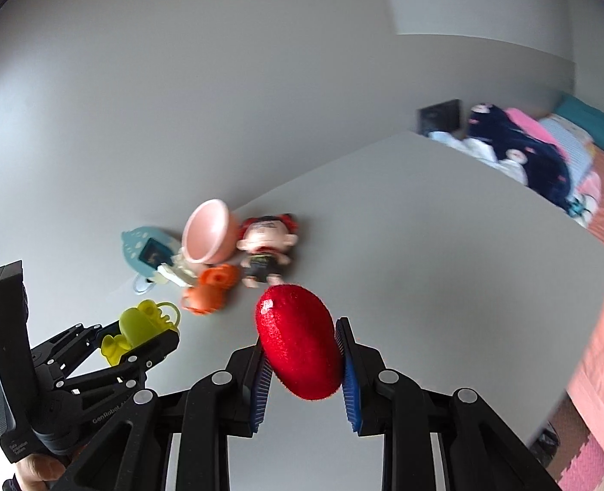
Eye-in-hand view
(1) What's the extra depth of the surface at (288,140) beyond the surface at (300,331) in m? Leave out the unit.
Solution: 0.326
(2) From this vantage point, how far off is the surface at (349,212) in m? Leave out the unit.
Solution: 0.362
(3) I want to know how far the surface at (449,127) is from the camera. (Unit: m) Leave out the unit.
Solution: 0.549
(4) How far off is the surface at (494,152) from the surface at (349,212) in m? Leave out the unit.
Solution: 0.425
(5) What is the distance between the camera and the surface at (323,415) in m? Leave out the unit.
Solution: 0.192
